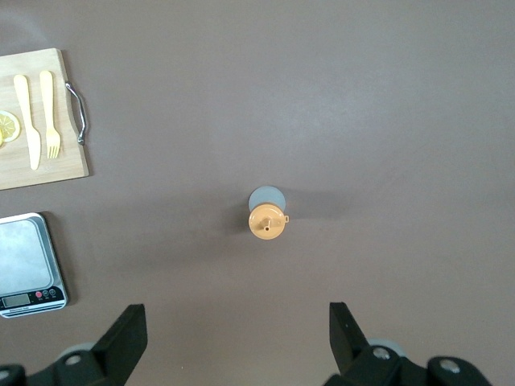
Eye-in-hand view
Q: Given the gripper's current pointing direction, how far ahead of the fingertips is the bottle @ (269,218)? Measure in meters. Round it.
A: About 0.29 m, forward only.
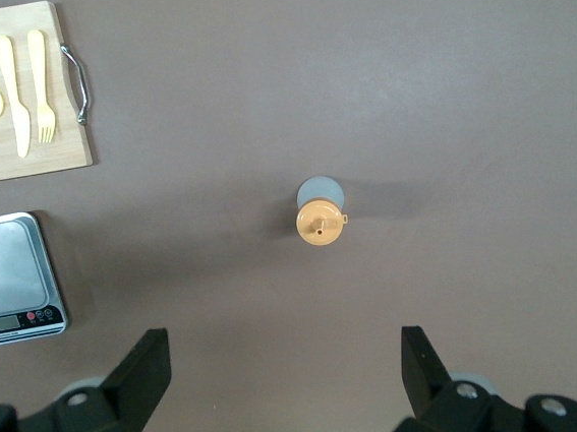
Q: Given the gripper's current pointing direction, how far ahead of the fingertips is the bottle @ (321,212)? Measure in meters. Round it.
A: About 0.28 m, forward only.
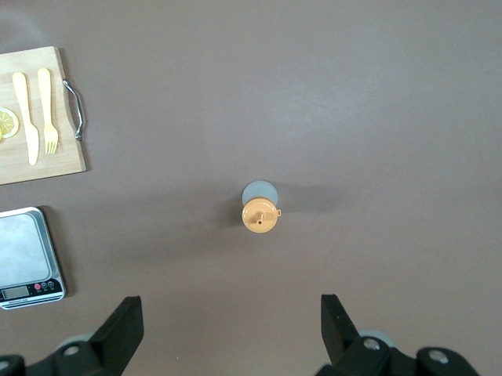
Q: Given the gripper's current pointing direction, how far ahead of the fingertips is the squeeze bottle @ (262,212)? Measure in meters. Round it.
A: About 0.29 m, forward only.
